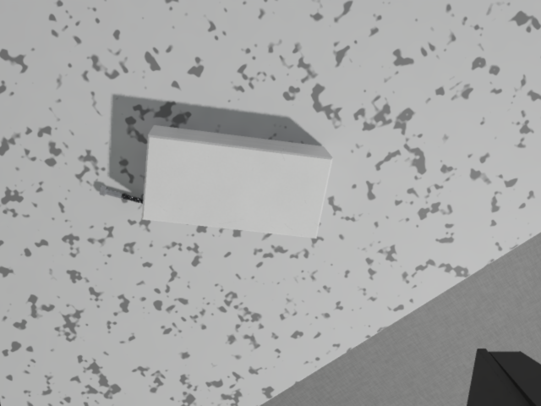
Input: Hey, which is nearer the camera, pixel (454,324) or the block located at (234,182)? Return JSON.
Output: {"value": "block located at (234,182)"}
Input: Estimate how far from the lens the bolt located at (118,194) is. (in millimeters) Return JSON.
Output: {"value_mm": 252}
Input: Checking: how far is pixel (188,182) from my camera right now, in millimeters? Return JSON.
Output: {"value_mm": 232}
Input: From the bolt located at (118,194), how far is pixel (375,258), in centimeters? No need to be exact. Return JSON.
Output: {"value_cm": 14}
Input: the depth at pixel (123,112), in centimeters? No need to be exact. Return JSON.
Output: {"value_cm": 24}
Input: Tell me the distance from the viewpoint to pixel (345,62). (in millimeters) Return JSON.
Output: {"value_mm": 244}
